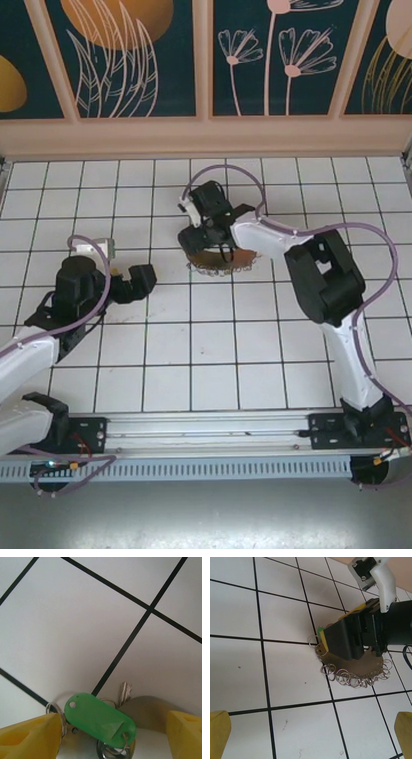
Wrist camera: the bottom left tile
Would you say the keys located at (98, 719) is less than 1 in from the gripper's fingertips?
yes
